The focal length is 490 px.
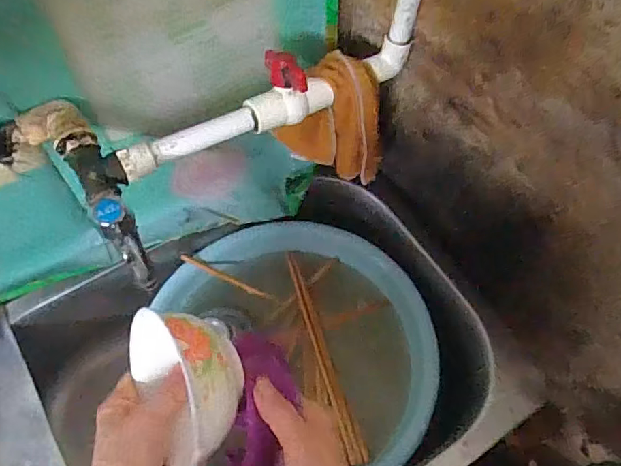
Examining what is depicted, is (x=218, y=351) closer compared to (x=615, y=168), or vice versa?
(x=218, y=351)

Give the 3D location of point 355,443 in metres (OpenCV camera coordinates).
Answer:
(0.050, 0.231, 0.540)

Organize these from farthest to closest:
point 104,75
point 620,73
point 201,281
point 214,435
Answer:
point 201,281, point 104,75, point 620,73, point 214,435

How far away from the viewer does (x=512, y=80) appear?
42.7 cm

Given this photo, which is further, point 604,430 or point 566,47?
point 604,430

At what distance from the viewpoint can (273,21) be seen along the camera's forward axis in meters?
0.47

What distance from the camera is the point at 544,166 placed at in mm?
462

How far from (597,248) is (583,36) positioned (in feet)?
0.68

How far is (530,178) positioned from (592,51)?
0.473ft

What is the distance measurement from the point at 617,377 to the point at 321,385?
341mm

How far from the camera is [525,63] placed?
40.8cm

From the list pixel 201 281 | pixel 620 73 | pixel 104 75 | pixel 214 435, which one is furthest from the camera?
pixel 201 281

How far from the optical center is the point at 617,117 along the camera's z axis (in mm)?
378

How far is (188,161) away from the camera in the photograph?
558 millimetres

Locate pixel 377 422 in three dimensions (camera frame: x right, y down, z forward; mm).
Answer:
(81, 229, 596)

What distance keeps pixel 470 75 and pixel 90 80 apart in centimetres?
33.3

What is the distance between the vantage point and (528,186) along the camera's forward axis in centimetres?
48.9

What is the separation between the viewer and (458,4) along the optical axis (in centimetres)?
42.4

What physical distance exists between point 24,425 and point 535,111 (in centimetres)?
55.8

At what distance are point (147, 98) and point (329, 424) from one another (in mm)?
316

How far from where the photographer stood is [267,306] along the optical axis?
63.5 centimetres

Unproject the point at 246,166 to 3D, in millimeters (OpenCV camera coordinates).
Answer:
(-77, -79, 586)
